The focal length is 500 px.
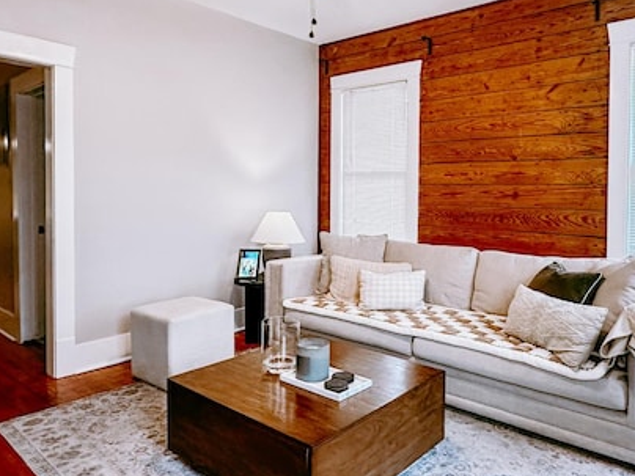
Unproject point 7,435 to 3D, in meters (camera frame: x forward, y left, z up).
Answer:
(2.73, 1.55, -0.99)

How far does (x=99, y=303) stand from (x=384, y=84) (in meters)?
3.01

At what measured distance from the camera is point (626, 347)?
216 centimetres

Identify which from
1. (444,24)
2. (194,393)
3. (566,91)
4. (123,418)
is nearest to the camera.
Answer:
(194,393)

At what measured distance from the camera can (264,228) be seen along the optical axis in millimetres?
4288

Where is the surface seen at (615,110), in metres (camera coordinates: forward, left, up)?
(3.23, -2.03, 0.87)

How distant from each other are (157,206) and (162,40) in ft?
4.23

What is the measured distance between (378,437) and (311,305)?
5.39ft

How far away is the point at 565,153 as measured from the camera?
138 inches

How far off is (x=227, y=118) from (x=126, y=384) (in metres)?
2.27

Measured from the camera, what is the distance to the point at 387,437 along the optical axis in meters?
2.11

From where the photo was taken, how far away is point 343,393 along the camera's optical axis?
7.10 ft

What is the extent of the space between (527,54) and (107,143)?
10.4ft

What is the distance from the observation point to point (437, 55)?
4197 millimetres

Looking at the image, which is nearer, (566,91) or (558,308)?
(558,308)

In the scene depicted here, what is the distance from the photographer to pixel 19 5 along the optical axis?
3.25m

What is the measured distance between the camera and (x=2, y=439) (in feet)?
8.87

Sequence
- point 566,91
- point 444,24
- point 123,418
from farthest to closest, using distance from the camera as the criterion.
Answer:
point 444,24
point 566,91
point 123,418

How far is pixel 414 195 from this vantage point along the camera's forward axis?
446 cm

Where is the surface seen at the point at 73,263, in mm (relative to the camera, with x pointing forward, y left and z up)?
(3608, 1653, -162)

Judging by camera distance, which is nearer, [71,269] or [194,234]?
[71,269]

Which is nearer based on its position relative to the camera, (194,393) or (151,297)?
(194,393)

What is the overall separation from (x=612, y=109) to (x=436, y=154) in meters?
1.43
